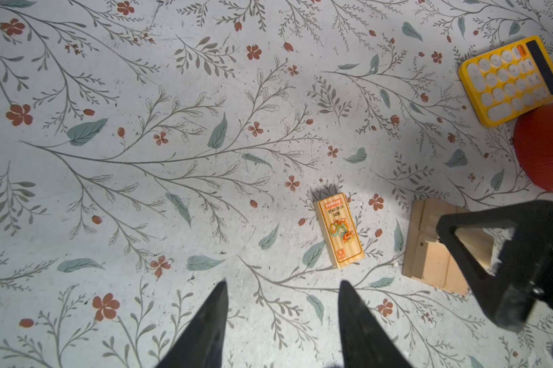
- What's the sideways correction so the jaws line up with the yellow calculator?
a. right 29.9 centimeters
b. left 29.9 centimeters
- a
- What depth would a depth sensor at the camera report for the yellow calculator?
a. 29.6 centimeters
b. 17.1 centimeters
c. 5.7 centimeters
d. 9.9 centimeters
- a
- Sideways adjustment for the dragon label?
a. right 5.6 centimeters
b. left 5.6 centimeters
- a
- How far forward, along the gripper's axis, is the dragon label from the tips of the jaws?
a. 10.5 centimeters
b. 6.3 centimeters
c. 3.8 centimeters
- a
